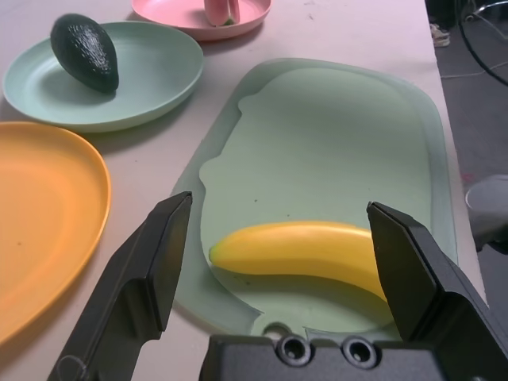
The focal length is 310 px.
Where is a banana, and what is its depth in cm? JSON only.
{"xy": [332, 250], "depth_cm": 18.6}
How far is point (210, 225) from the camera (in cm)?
23.2
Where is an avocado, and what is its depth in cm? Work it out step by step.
Location: (82, 45)
Edges: (69, 74), (106, 31)
Size in the image = √((106 − 69)² + (74 − 31)²) = 57 px
Actual size ≈ 6.1 cm
Depth = focal length × actual size ÷ size in the image = 310 × 6.1 ÷ 57 = 33.2 cm
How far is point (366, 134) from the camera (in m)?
0.30
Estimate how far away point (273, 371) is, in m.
0.06
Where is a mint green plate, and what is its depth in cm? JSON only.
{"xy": [159, 59], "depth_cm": 36.9}
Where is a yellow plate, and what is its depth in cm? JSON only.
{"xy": [55, 186], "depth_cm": 25.3}
